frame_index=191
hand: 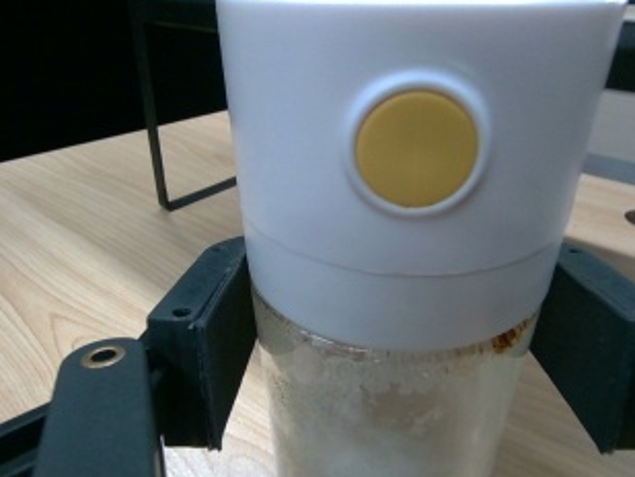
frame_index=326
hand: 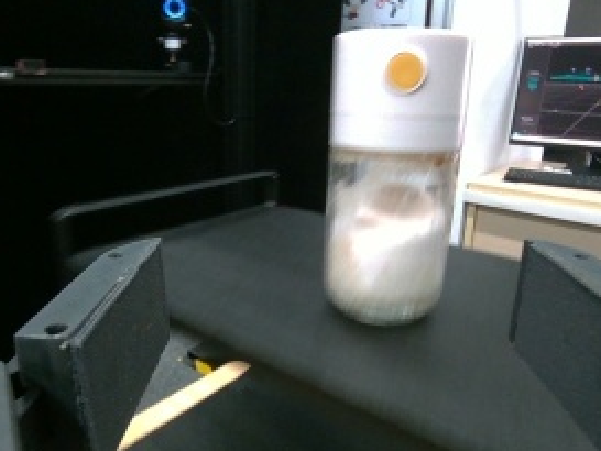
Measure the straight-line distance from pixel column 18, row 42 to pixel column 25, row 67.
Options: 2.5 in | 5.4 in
2.5 in
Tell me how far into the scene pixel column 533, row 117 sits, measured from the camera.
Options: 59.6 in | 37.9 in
59.6 in
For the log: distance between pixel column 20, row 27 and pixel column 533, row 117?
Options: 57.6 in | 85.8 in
57.6 in
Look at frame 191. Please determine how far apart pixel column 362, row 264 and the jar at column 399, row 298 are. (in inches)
0.3 in
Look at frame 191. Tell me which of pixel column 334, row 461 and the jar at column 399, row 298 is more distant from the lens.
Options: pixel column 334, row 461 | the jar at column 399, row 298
pixel column 334, row 461
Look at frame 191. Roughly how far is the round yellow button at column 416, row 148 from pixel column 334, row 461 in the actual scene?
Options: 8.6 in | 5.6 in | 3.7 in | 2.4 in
2.4 in
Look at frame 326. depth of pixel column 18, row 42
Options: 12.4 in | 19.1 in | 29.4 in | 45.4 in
45.4 in
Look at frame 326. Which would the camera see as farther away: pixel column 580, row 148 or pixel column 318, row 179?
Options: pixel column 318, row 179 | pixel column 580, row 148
pixel column 318, row 179
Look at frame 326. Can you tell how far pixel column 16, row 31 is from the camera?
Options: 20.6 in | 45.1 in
45.1 in
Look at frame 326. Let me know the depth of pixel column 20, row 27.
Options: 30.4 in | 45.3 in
45.3 in
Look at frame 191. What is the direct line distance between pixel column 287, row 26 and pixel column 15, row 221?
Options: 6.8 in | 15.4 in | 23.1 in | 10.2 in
15.4 in
